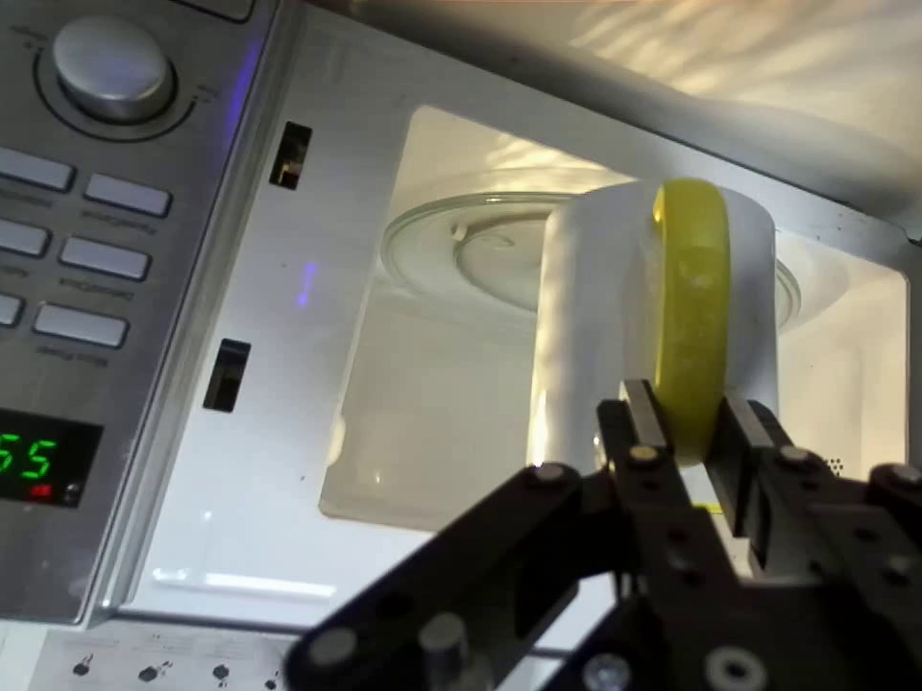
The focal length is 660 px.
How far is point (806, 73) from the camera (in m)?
0.286
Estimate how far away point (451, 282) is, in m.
0.473
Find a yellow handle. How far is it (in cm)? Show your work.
Location: (690, 207)
Edge pixels: (691, 179), (691, 464)
Size in the image = 464 − 179 = 285 px
Physical size ≈ 7.2 cm
Distance = focal length × physical size / size in the image = 660 × 7.2 / 285 = 16.7 cm
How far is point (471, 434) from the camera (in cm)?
54.6
